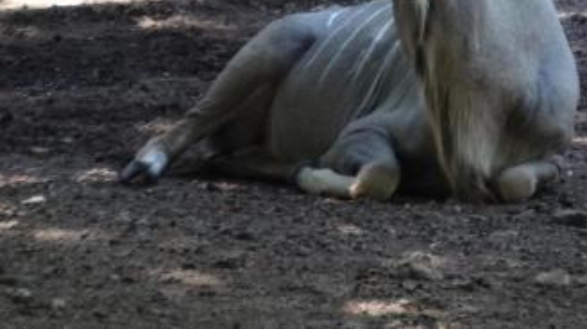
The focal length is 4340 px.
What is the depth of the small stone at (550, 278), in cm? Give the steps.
Endpoints: (533, 279), (572, 279)
Physical span: about 7.8 cm
Span in pixels = 572 - 533 = 39 px
Distance from the camera = focal length * physical span / span in pixels = 4340 * 7.8 / 39 = 868.0 cm
